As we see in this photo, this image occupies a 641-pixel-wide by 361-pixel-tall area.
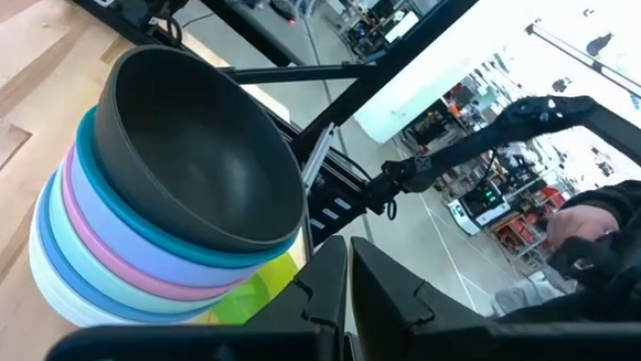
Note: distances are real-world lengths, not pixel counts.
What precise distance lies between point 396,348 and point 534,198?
5338mm

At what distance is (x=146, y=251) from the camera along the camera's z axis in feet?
0.57

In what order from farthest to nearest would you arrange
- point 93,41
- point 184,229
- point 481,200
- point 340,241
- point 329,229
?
point 481,200
point 329,229
point 93,41
point 184,229
point 340,241

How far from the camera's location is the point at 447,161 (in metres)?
0.77

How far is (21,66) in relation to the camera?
1.216 ft

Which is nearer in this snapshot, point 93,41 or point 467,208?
point 93,41

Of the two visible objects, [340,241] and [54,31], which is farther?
[54,31]

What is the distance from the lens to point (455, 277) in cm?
361.7

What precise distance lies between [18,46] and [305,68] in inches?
15.49

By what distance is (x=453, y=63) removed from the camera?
371.2 cm

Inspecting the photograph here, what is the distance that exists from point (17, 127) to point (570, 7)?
496.3cm

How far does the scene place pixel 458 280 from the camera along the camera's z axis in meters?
3.63

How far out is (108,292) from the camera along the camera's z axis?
0.615ft

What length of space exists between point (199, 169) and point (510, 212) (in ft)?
17.39

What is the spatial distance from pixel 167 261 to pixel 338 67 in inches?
20.59

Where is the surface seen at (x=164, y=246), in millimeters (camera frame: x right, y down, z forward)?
(-76, 33, 173)

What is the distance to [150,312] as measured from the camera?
0.20 m

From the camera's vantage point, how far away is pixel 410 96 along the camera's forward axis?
390.6 cm

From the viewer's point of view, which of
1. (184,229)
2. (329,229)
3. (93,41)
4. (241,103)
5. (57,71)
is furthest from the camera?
(329,229)

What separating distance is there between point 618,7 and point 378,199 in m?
4.43

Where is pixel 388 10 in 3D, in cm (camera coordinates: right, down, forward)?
(86.5, -215.1, 457.1)

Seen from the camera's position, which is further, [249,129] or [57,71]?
[57,71]

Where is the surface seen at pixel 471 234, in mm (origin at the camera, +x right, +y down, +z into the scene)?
(2177, 781, 5149)
